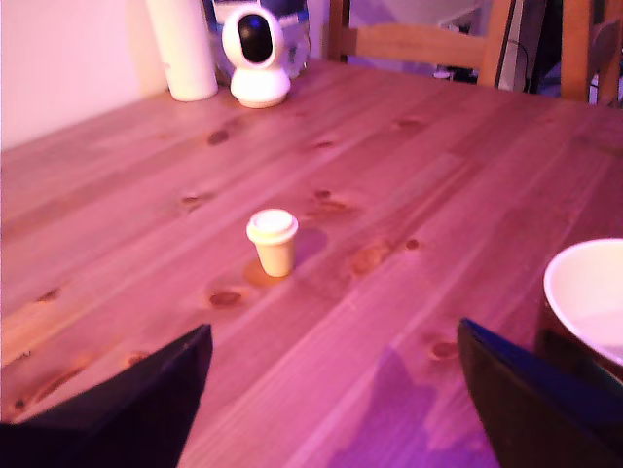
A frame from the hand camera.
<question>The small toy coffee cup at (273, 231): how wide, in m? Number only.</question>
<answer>0.031</answer>
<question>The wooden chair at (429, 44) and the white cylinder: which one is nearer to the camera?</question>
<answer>white cylinder</answer>
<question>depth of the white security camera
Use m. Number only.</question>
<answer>0.534</answer>
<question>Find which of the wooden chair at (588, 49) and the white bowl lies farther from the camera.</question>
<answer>wooden chair</answer>
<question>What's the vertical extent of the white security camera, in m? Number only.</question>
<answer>0.112</answer>
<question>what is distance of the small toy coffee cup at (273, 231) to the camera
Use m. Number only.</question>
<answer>0.298</answer>
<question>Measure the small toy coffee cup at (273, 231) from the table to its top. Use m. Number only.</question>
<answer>0.043</answer>
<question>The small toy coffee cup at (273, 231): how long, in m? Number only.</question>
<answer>0.047</answer>
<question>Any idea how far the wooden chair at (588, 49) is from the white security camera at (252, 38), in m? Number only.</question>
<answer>0.385</answer>
